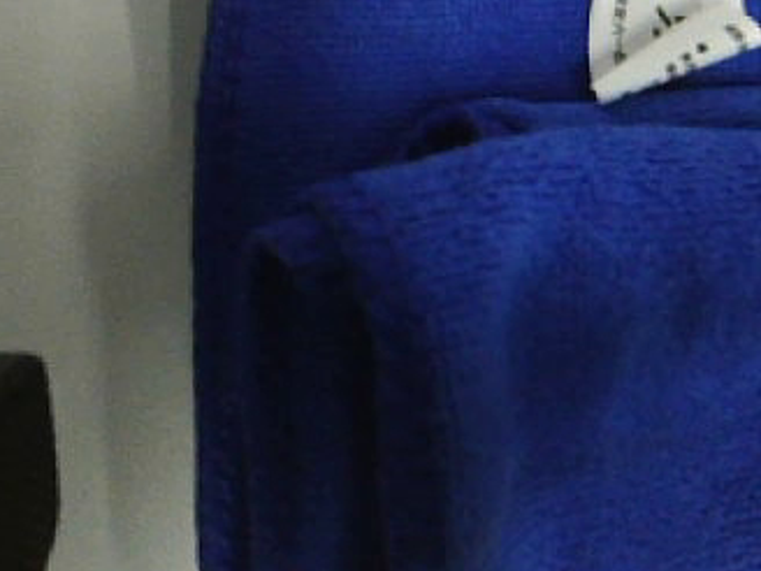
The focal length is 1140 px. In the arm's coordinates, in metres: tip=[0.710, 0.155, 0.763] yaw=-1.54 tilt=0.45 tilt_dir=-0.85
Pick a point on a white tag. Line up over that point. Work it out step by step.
White tag: at (657, 17)
Spot straight below the gripper: (319, 343)
Gap right in the image ≈ 0.052 m
Gap up in the image ≈ 0.045 m
Image right, in the arm's axes = (cos(yaw), sin(yaw)) = (cos(-1.54), sin(-1.54)) = (0.031, -1.000)
Image up, in the arm's axes = (-sin(yaw), cos(yaw)) = (1.000, 0.031)
Move = gap right · image right + gap up · image up = 0.052 · (0.031, -1.000) + 0.045 · (1.000, 0.031) = (0.047, -0.051) m
Target = tip + move = (0.710, 0.155) + (0.047, -0.051) = (0.757, 0.104) m
Length of the move = √(0.047² + (-0.051)²) = 0.069 m
Already lined up (within 0.02 m)? 0.069 ≥ 0.02, so no
